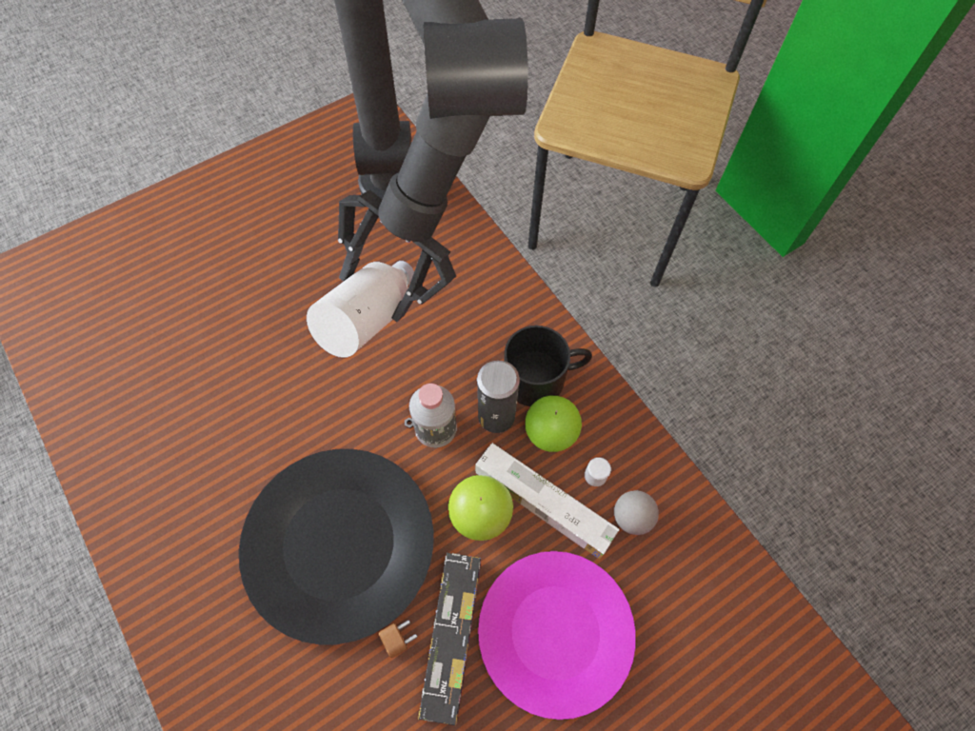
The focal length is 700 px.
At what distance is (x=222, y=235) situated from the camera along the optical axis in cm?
113.3

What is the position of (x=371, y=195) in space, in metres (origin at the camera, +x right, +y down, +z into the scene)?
(-0.123, -0.181, 0.741)

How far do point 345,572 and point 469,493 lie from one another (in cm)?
19.6

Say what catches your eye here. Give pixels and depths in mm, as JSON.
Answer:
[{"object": "charger", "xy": [395, 639], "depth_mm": 849}, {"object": "can", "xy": [497, 396], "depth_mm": 870}]

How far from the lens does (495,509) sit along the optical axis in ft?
2.848

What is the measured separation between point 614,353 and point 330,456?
115.7cm

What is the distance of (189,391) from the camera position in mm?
1013

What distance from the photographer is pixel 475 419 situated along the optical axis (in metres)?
0.997

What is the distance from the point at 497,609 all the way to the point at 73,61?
2.531 metres

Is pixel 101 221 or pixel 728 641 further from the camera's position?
pixel 101 221

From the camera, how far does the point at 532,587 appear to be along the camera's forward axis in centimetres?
89.1

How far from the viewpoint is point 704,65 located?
179.8 centimetres

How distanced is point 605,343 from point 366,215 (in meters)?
1.311

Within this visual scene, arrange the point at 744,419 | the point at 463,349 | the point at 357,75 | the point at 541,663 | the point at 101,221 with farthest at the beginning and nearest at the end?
the point at 744,419
the point at 101,221
the point at 463,349
the point at 357,75
the point at 541,663

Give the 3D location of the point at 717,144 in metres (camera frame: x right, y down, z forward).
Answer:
(0.556, -0.535, 1.682)

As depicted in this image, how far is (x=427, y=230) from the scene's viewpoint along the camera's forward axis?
0.714 meters

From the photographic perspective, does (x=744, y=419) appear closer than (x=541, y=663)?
No

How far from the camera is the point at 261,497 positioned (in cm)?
92.9
